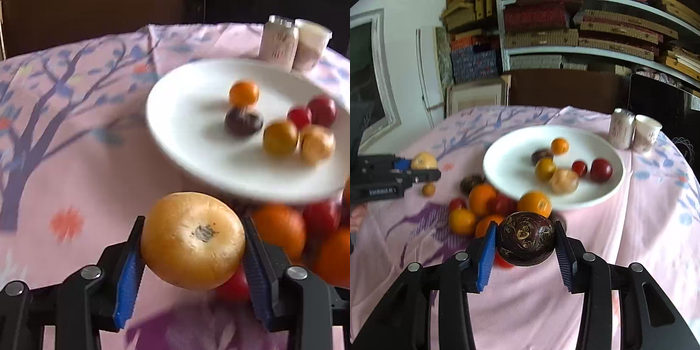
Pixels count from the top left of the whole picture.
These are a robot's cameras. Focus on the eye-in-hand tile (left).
- Quick one: is the yellow-tan pear @ (193, 240) under 77 mm wide?
- yes
- Looking at this photo, is the yellow-tan pear @ (193, 240) or the white plate @ (188, 139) farther from where the picture was taken?
- I think the white plate.
- Quick check: how far is the yellow-tan pear @ (193, 240) from the white plate @ (188, 139)?
- They're about 185 mm apart.
